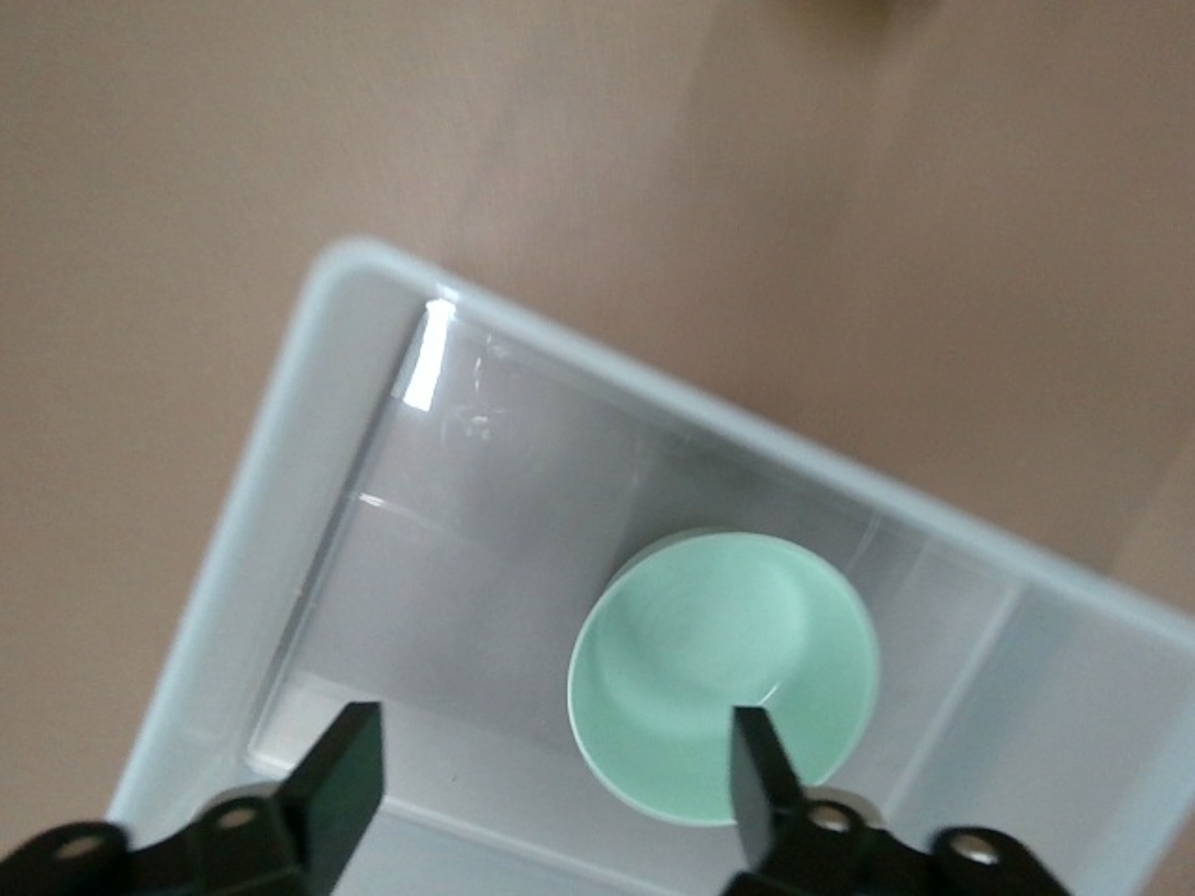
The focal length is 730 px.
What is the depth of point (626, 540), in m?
0.307
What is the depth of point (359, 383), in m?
0.253
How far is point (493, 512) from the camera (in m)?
0.300
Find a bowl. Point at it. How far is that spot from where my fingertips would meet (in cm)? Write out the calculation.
Where the fingertips would meet: at (557, 729), depth ~ 16.4 cm
Bowl: at (725, 676), depth ~ 32.3 cm
Ahead = object depth - fingertip depth = 32.3 - 16.4 = 15.9 cm
Right of the fingertips ~ 6.5 cm
Down from the fingertips ~ 3.6 cm
Distance = sqrt(ahead**2 + right**2 + down**2) = sqrt(15.9**2 + 6.5**2 + 3.6**2) = 17.6 cm
